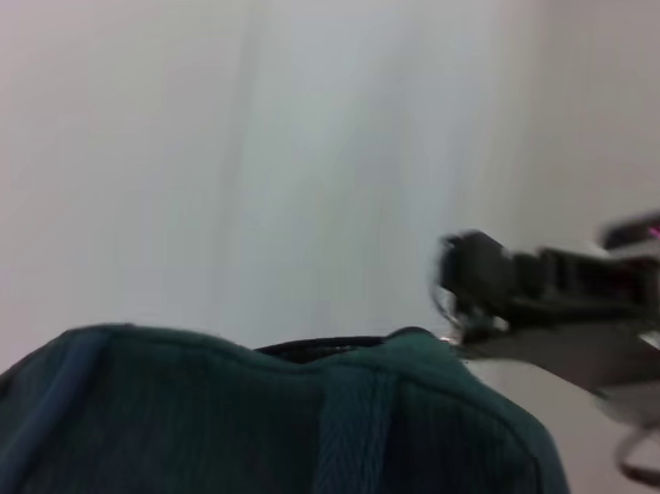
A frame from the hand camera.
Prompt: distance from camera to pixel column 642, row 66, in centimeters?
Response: 161.1 centimeters

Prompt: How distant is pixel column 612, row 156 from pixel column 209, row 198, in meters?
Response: 1.198 meters

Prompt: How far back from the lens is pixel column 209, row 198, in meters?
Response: 0.683 meters

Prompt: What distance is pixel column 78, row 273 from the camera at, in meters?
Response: 0.546 meters

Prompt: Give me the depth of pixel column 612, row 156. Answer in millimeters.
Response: 1620 millimeters

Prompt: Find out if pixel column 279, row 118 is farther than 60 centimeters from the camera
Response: Yes

